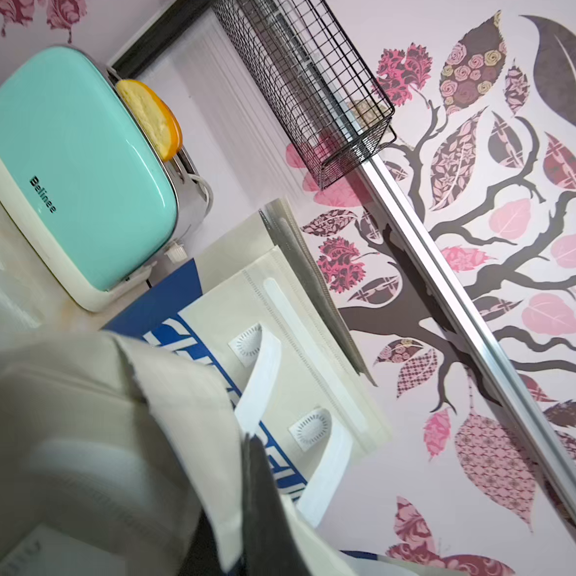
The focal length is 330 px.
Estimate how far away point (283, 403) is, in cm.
26.6
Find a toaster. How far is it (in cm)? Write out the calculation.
Position in the image: (104, 208)
Endpoints: (19, 227), (142, 132)
Size in pixels = √((142 - 19)² + (227 - 132)²) = 155 px
Physical size ≈ 18.5 cm
Depth = focal length × physical size / size in pixels = 330 × 18.5 / 155 = 39.4 cm
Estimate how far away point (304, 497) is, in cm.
23.4
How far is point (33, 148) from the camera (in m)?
0.385
